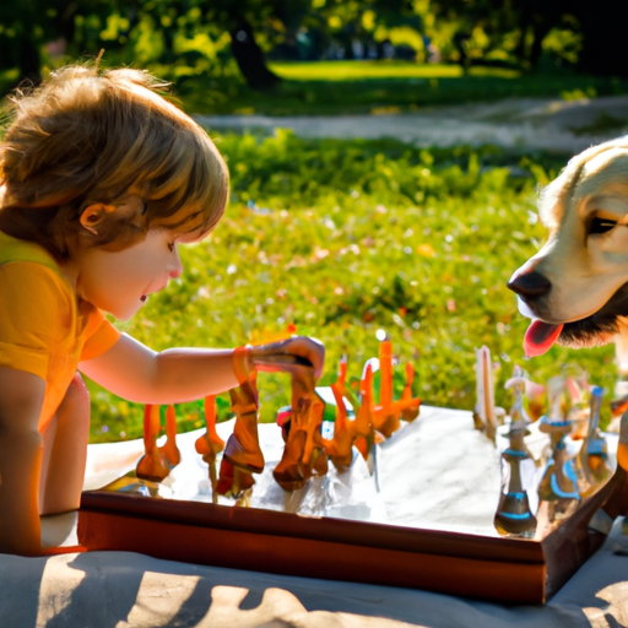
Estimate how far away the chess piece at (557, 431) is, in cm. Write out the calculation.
Edge pixels: (550, 379), (565, 504)
Real span ≈ 29.7 cm
Span in pixels = √((565 - 550)² + (504 - 379)²) = 126 px
Focal length ≈ 910 px
Distance = focal length · real span / span in pixels = 910 · 29.7 / 126 = 214.5 cm
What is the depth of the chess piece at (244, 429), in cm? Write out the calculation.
Edge pixels: (252, 375), (261, 472)
Real span ≈ 21.4 cm
Span in pixels = √((261 - 252)² + (472 - 375)²) = 97 px
Distance = focal length · real span / span in pixels = 910 · 21.4 / 97 = 200.8 cm
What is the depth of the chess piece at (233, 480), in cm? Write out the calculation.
Edge pixels: (239, 464), (230, 497)
Real span ≈ 7.6 cm
Span in pixels = √((239 - 230)² + (497 - 464)²) = 34 px
Distance = focal length · real span / span in pixels = 910 · 7.6 / 34 = 203.4 cm
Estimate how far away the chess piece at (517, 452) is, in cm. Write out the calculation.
Edge pixels: (516, 365), (515, 533)
Real span ≈ 36.9 cm
Span in pixels = √((516 - 515)² + (533 - 365)²) = 168 px
Distance = focal length · real span / span in pixels = 910 · 36.9 / 168 = 199.9 cm
